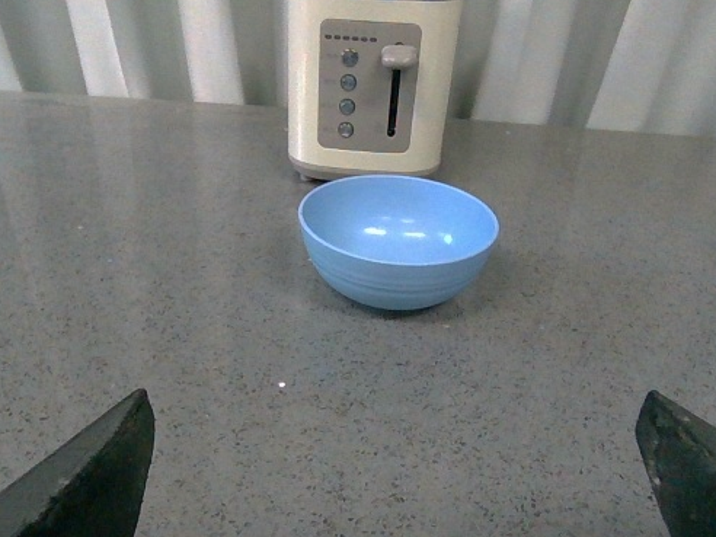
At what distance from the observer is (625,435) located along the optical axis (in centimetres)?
30.6

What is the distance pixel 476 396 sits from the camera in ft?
1.069

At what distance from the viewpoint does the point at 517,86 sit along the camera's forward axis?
0.782 metres

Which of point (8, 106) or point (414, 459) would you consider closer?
point (414, 459)

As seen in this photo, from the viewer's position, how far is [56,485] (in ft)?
0.234

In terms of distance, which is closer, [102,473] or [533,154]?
[102,473]

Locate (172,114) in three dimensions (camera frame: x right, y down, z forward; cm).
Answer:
(-24.6, -20.4, 76.7)

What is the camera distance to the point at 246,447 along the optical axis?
28.3 cm

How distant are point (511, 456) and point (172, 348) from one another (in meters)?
0.202

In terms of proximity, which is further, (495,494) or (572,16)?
(572,16)

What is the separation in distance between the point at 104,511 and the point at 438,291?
0.961 feet

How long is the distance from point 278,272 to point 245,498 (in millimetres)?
199

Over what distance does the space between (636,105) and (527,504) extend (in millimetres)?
688

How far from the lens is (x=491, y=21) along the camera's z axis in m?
0.752

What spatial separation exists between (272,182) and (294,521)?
0.388 m

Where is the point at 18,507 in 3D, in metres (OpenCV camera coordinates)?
(-0.041, 0.029, 0.067)

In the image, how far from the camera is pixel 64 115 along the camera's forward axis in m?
0.748

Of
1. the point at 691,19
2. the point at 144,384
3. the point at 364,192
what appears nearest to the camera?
the point at 144,384

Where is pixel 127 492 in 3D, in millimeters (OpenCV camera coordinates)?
(-35, 34, 86)

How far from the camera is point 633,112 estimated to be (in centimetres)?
79.8

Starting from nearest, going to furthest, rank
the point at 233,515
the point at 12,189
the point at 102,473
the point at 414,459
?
the point at 102,473 → the point at 233,515 → the point at 414,459 → the point at 12,189

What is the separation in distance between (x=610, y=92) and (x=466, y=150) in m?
0.242

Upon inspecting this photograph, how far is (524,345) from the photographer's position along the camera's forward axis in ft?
1.211
